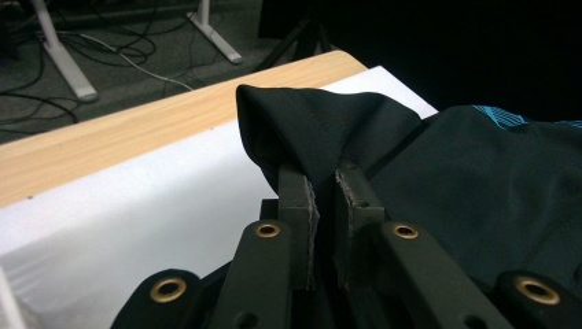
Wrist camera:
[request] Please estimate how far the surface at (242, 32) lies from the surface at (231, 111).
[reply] 153.2 cm
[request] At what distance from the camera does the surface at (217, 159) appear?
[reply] The depth is 36.7 cm.
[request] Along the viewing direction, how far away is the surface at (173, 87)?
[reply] It's about 136.8 cm away.
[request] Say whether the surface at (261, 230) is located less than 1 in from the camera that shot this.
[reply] No
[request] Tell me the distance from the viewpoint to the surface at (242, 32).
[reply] It's roughly 178.9 cm from the lens.
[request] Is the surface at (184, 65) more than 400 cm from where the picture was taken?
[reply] No
